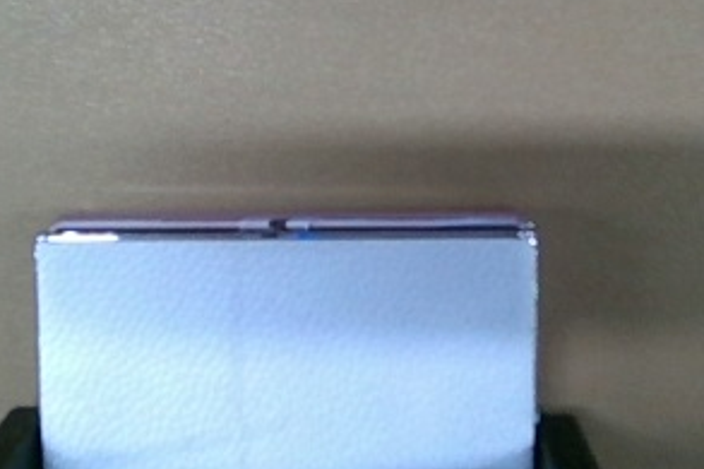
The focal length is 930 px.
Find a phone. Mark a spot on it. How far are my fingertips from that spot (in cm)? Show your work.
Where the fingertips would meet: at (302, 448), depth ≈ 16.4 cm
Phone: at (287, 405), depth ≈ 13.4 cm
Forward = object depth − fingertip depth = 13.4 − 16.4 = -3.0 cm
Right of the fingertips ≈ 0.0 cm
Down from the fingertips ≈ -1.7 cm
Total distance = √(forward² + right² + down²) = √((-3.0)² + 0.0² + (-1.7)²) = 3.4 cm
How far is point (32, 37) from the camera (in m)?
0.15
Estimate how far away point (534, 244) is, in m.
0.13
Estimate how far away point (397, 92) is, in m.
0.15
